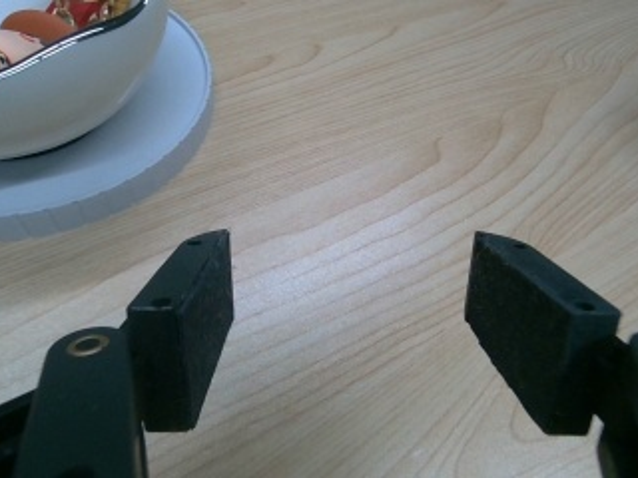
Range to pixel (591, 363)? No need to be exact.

about 3 inches

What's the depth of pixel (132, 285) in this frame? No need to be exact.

about 8 inches

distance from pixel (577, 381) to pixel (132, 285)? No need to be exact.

about 8 inches

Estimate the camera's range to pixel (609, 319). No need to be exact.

about 3 inches

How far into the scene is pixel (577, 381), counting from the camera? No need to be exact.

about 3 inches

